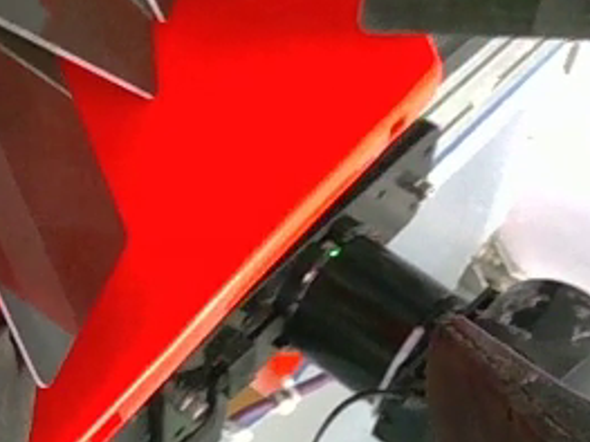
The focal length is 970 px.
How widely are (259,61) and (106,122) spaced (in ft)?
0.116

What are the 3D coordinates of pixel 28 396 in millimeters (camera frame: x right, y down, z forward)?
(-41, 27, 148)

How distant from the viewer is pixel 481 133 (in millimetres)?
571

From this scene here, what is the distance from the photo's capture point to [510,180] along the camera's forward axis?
2.306 ft

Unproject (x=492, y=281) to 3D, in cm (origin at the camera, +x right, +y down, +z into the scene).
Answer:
(15.4, 4.7, 77.2)

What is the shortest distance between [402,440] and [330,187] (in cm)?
22.5

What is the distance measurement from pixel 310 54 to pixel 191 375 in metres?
0.212

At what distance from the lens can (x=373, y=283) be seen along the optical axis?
0.415m

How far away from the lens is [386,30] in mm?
186

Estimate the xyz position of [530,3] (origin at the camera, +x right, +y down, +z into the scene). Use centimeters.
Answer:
(4.4, -4.1, 18.5)

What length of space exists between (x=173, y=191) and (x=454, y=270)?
0.542 m

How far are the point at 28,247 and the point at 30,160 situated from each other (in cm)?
1.4

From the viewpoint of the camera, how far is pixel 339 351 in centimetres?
41.4

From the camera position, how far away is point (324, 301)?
1.367ft

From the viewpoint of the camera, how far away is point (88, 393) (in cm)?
16.6

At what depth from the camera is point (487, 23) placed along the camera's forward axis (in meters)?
0.187

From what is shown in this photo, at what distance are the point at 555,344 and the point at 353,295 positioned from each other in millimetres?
84

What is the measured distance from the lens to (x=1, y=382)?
0.424ft
